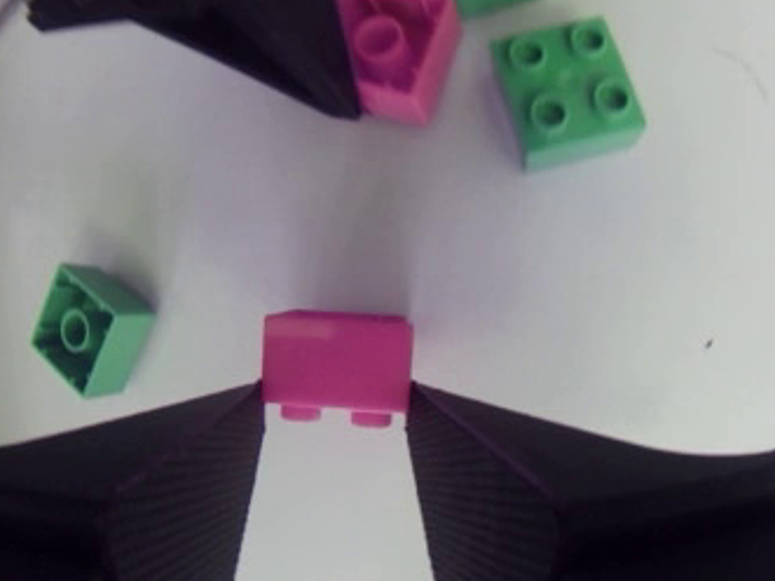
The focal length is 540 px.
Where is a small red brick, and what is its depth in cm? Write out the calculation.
Pixel: (335, 352)
Endpoints: (263, 364), (410, 372)
Apparent size = sqrt((410 - 263)**2 + (372 - 364)**2) = 147 px
Physical size ~ 3.0 cm
Distance = focal length * physical size / apparent size = 540 * 3.0 / 147 = 11.0 cm
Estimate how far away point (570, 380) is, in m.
0.125
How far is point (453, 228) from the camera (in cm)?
13.8
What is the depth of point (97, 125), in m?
0.182
